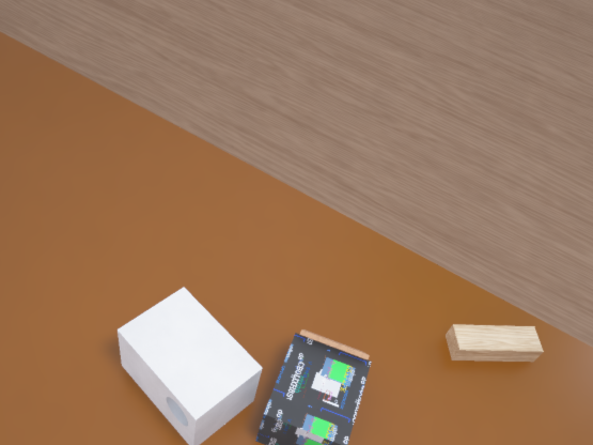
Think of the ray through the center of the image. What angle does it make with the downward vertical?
43°
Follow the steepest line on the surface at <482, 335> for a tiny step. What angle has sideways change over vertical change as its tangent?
90°
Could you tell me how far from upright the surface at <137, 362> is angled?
1°
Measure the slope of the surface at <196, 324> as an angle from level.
0°
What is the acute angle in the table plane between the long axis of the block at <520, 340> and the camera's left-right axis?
5°
